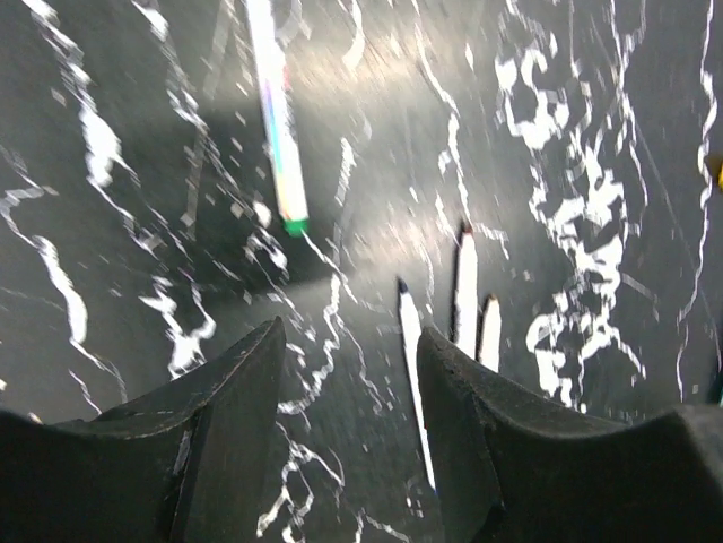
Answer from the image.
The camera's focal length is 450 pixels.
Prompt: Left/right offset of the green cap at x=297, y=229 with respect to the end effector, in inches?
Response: 0.9 inches left

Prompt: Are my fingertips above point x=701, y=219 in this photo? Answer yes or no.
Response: no

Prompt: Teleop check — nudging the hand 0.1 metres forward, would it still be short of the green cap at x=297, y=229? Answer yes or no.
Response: no

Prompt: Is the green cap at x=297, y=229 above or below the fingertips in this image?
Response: above

